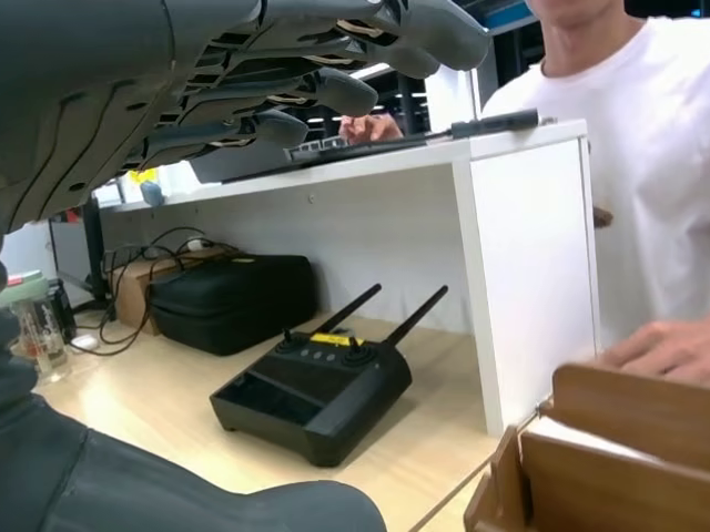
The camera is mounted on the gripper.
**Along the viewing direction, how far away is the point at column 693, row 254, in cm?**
around 63.4cm

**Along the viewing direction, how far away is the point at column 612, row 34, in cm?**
around 62.9cm

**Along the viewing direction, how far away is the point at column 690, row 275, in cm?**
around 63.9cm

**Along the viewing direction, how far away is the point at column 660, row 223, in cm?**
around 64.2cm

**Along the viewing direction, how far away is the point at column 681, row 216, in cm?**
around 63.0cm

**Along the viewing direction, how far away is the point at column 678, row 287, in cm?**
around 64.5cm

